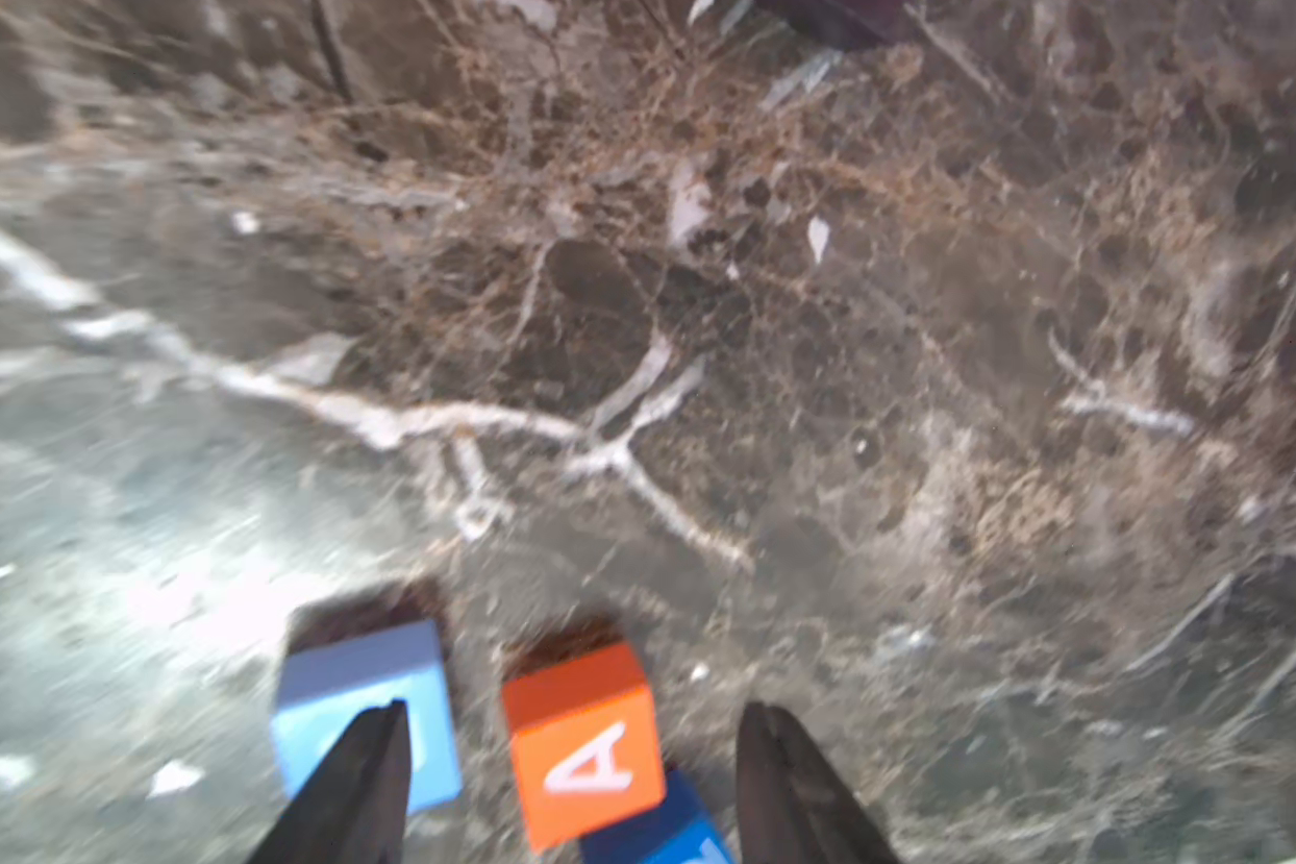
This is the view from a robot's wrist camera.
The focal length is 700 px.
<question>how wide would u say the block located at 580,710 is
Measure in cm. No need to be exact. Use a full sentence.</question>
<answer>Width-wise, the block located at 580,710 comes in at 3 centimetres.</answer>
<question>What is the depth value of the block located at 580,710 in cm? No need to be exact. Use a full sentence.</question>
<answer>The camera is separated from the block located at 580,710 by 14 centimetres.</answer>
